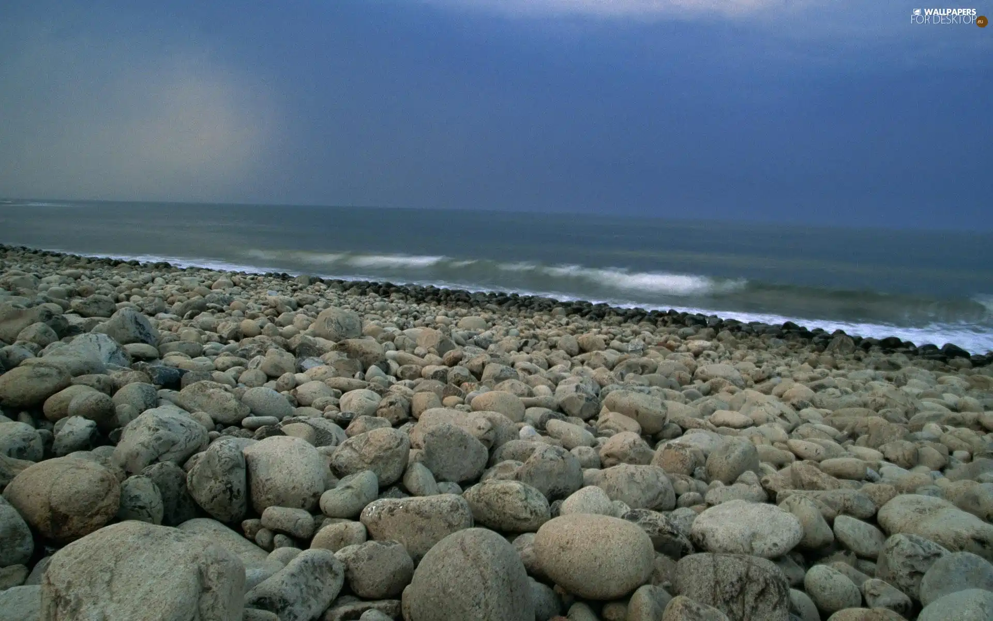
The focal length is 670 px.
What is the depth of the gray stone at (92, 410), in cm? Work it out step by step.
Edges: (67, 410), (115, 410)
Physical span: about 19.2 cm
Span in the image = 115 - 67 = 48 px
Distance from the camera = focal length * physical span / span in the image = 670 * 19.2 / 48 = 268.0 cm
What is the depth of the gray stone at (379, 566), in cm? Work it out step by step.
Edges: (335, 556), (410, 556)
Physical span: about 21.4 cm
Span in the image = 410 - 335 = 75 px
Distance from the camera = focal length * physical span / span in the image = 670 * 21.4 / 75 = 191.2 cm
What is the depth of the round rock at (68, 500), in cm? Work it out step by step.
Edges: (2, 493), (120, 493)
Physical span: about 33.5 cm
Span in the image = 120 - 2 = 118 px
Distance from the camera = focal length * physical span / span in the image = 670 * 33.5 / 118 = 190.2 cm
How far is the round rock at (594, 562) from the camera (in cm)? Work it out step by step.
Edges: (535, 556), (654, 556)
Physical span: about 34.3 cm
Span in the image = 654 - 535 = 119 px
Distance from the camera = focal length * physical span / span in the image = 670 * 34.3 / 119 = 193.1 cm
